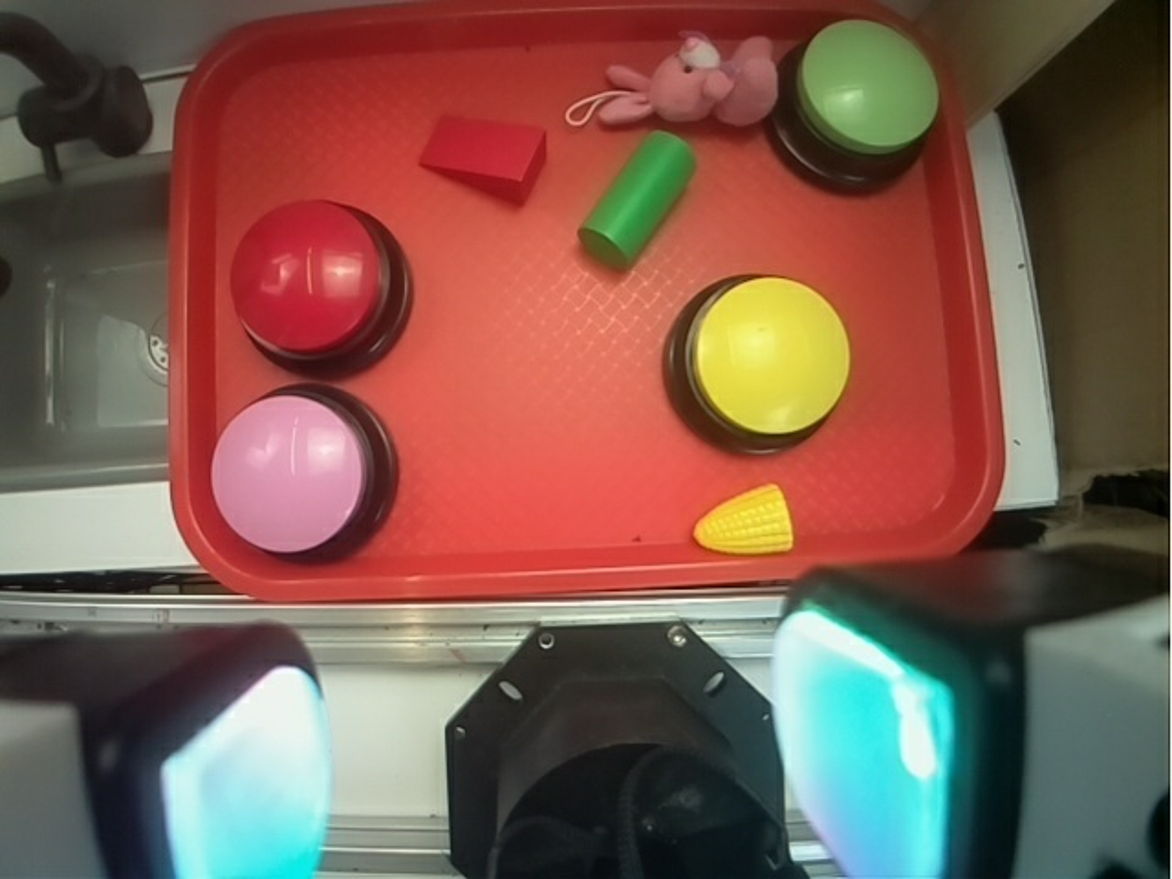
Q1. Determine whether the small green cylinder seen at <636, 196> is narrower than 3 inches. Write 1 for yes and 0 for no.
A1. 1

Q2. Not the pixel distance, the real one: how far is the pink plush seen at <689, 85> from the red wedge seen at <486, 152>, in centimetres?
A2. 10.4 centimetres

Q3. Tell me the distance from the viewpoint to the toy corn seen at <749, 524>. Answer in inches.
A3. 11.3 inches

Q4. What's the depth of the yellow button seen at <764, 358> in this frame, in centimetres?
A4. 27.0 centimetres

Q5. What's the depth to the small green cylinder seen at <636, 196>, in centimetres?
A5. 28.2 centimetres

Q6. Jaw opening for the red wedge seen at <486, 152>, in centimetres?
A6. 3.5 centimetres

